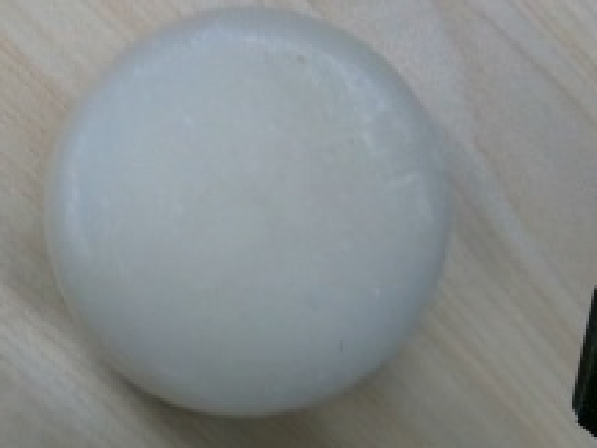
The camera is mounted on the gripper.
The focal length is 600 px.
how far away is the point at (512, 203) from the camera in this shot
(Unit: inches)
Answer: Somewhere near 5.4 in.
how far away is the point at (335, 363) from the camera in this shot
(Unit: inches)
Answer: Somewhere near 3.7 in.
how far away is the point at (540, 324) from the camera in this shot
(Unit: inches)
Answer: Somewhere near 5.5 in.
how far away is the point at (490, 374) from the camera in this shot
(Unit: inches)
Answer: Somewhere near 5.5 in.
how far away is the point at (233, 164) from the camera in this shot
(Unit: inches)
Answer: Somewhere near 3.6 in.
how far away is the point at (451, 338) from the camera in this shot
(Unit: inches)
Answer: Somewhere near 5.4 in.
